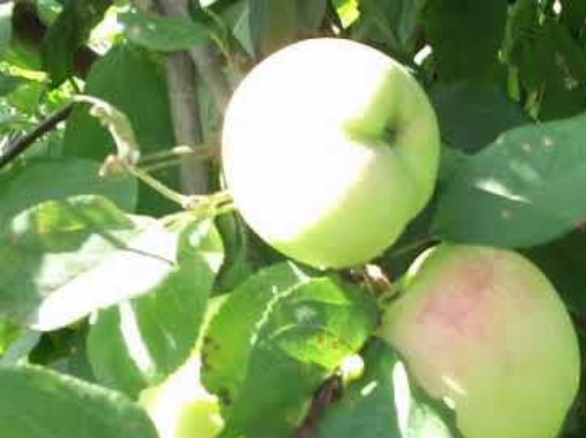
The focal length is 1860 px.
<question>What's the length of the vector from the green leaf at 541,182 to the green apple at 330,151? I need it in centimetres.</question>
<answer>around 8.2 centimetres</answer>
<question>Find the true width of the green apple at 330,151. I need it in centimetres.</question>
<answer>around 6.6 centimetres</answer>
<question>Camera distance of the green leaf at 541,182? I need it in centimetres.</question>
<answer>around 58.3 centimetres</answer>
